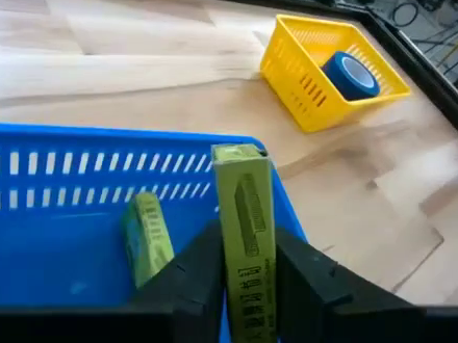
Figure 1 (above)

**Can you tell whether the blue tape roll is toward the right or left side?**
right

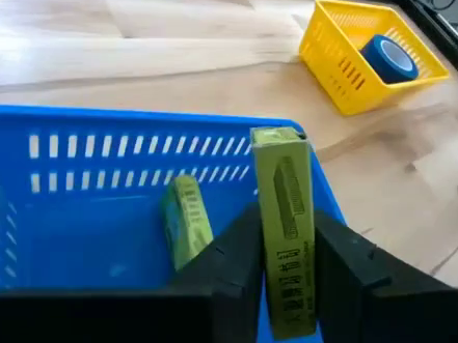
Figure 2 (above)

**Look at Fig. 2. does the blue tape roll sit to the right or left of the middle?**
right

